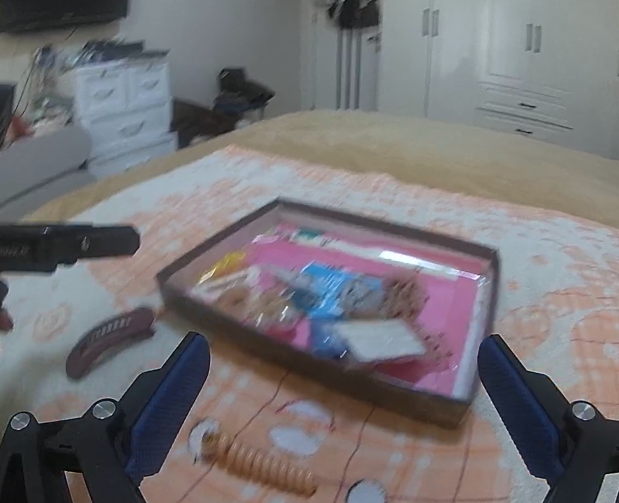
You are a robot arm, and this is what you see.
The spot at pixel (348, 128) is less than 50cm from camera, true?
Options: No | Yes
No

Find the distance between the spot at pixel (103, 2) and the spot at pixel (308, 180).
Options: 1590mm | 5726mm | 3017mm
1590mm

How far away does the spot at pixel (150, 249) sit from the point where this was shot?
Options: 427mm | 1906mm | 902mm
427mm

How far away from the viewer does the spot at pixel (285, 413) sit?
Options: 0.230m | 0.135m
0.230m

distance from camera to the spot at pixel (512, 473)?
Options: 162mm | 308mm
162mm

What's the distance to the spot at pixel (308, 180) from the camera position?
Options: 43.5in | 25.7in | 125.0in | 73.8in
25.7in

